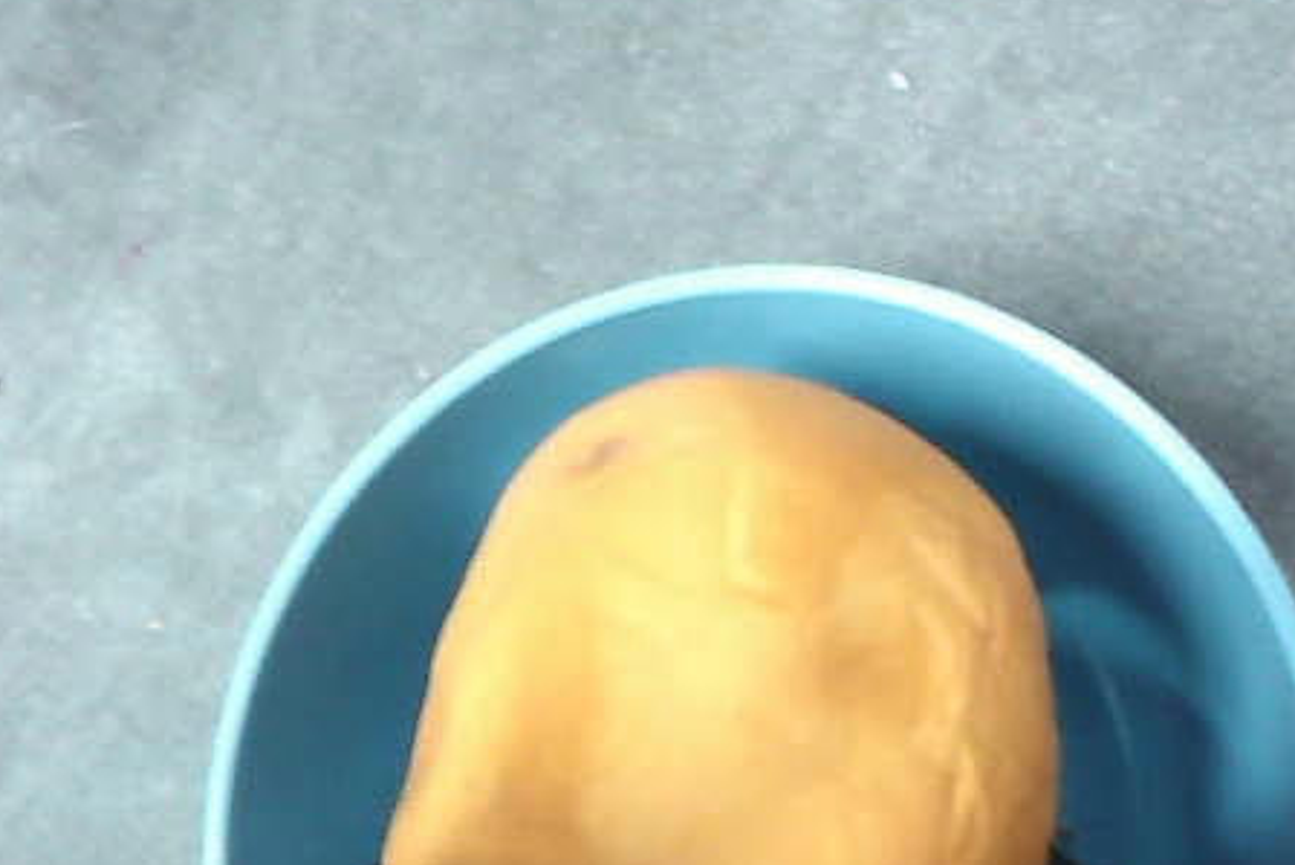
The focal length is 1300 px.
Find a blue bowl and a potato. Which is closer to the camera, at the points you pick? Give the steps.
Blue bowl: at (1203, 802), depth ≈ 15.1 cm
Potato: at (724, 828), depth ≈ 9.1 cm
Compare the depths: 9.1 < 15.1
Answer: potato
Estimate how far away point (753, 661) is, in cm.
9.4
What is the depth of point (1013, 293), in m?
0.19
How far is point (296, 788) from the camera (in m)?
0.16
